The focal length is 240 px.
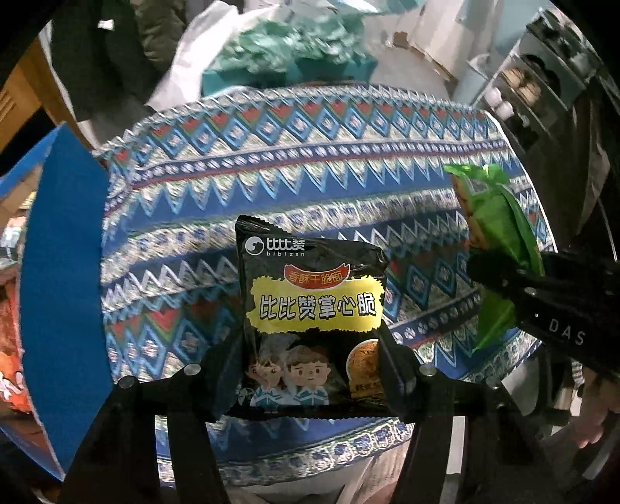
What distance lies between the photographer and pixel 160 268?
0.172 m

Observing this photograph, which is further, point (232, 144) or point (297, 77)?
point (297, 77)

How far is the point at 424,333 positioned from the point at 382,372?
0.439 feet

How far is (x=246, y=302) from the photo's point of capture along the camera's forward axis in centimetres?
10.8

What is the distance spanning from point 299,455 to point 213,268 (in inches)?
6.71

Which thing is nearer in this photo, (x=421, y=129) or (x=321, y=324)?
(x=321, y=324)

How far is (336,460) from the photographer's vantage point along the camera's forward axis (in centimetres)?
14.0

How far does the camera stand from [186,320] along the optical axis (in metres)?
0.167

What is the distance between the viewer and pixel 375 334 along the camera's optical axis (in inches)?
4.03

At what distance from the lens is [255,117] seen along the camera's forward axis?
0.235m

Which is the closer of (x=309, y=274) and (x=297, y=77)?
(x=309, y=274)

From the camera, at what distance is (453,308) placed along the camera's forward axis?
20.8cm

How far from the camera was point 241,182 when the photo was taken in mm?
218

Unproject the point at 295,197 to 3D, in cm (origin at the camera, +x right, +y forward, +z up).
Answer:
(-1.3, 22.6, 6.2)

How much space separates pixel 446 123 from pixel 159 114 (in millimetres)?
416

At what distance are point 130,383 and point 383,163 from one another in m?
0.296

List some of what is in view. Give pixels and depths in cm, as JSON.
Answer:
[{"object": "patterned tablecloth", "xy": [310, 163], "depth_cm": 24.0}]

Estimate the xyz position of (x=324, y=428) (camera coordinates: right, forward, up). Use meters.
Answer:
(0.013, 0.154, -0.132)
